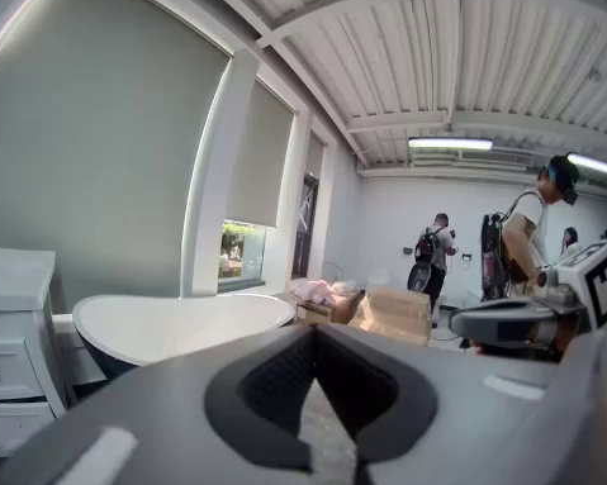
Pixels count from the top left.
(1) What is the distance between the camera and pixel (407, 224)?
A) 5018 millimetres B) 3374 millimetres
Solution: B) 3374 millimetres
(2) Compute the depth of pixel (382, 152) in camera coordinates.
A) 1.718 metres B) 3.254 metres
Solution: B) 3.254 metres
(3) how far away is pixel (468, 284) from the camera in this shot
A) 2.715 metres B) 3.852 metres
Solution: A) 2.715 metres
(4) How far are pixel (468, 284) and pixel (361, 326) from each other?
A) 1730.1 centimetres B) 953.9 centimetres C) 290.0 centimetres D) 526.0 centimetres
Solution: C) 290.0 centimetres
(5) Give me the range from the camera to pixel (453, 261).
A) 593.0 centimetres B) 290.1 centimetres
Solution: B) 290.1 centimetres
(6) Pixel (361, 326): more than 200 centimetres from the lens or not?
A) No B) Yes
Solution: A) No
